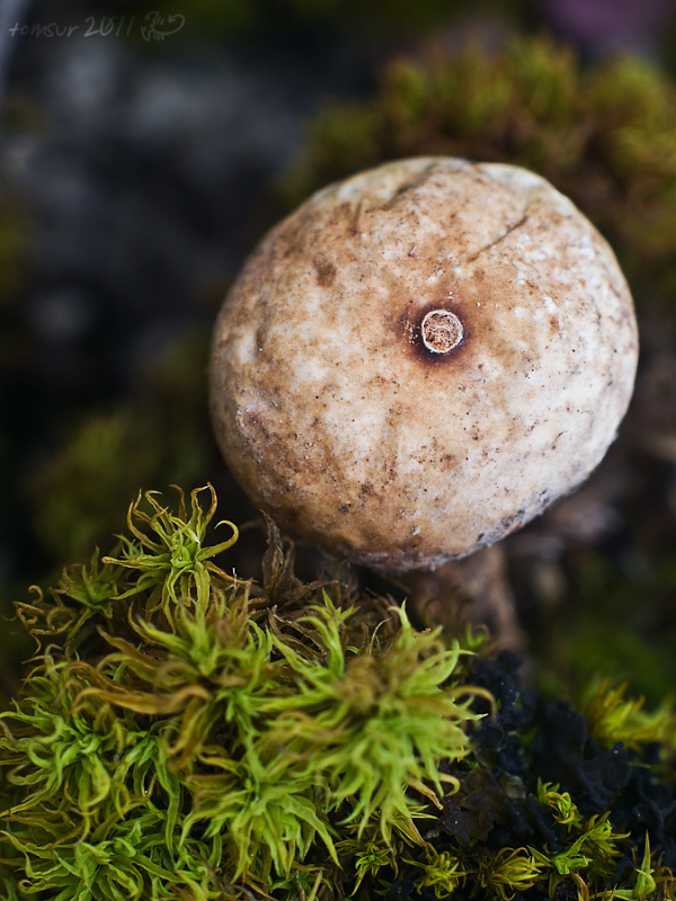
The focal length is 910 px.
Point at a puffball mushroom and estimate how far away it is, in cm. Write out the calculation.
Location: (423, 360)
Endpoints: (240, 479), (605, 242)
Span in the image = √((605 − 240)² + (479 − 242)²) = 435 px
Real span ≈ 1.0 cm
Depth = focal length × real span ÷ span in the image = 910 × 1.0 ÷ 435 = 2.1 cm
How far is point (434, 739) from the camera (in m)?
0.02
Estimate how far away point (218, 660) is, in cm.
1.9
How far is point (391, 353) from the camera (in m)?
0.02
